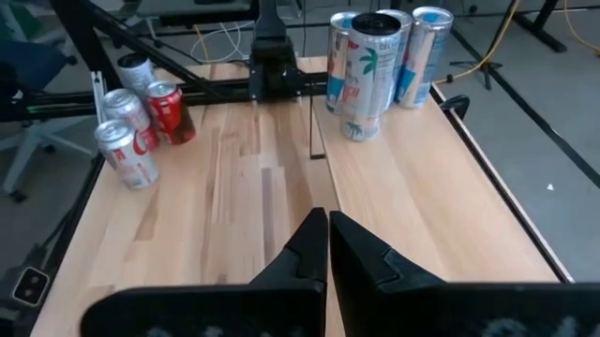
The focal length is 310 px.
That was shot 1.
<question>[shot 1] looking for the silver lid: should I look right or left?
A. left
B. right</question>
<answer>A.</answer>
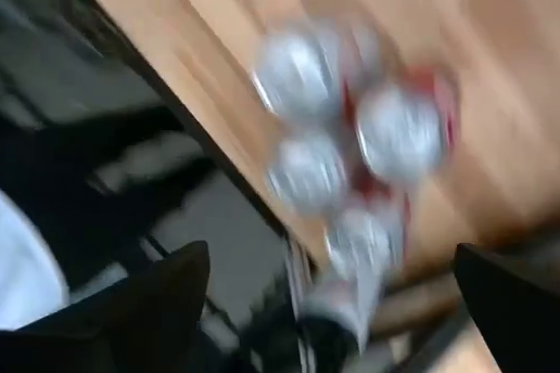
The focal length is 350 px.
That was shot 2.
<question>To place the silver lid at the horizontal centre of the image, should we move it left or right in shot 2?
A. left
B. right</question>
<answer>A.</answer>
